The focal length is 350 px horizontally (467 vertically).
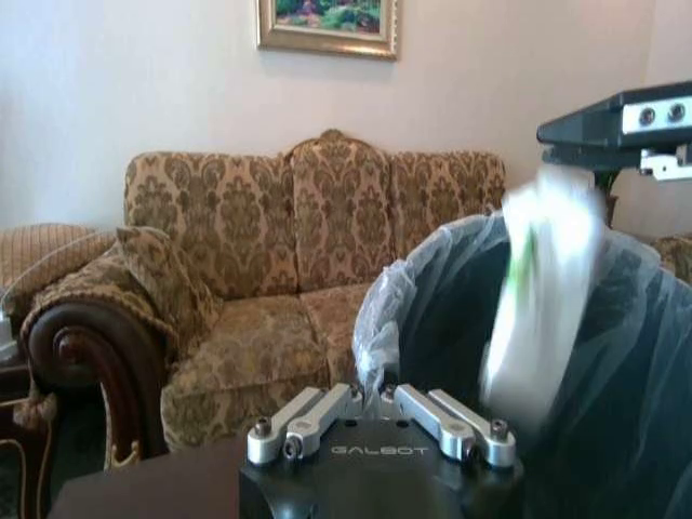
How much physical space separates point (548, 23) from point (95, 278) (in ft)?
9.350

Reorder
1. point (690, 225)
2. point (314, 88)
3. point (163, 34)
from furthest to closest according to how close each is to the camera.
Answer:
point (690, 225) → point (314, 88) → point (163, 34)

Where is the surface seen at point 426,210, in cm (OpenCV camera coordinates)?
(43.7, -21.4, 192.7)

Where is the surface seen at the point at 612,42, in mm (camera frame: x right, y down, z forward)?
(2001, -1235, 2605)

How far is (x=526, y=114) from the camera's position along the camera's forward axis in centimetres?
244.4

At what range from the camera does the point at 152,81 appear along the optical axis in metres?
1.743

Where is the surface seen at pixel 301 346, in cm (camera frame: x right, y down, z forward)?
(-16.3, 22.5, 125.0)

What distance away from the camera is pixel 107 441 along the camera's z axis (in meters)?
1.084

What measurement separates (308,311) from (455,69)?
61.11 inches

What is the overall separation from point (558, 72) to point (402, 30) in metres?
1.246

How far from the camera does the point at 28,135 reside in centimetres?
162.5

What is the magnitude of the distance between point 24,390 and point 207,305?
1.795ft

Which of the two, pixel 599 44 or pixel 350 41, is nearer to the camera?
pixel 350 41

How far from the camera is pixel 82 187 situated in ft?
5.624

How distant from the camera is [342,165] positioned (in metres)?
1.810

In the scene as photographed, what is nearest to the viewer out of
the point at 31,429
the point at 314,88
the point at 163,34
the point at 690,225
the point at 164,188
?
the point at 31,429

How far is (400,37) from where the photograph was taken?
2098mm

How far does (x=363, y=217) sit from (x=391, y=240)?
18.7 cm

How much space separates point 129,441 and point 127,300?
330 millimetres

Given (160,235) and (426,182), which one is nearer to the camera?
(160,235)

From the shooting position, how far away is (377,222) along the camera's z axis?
6.118 ft

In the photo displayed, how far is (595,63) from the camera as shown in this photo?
8.468 ft

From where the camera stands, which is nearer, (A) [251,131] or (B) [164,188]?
(B) [164,188]
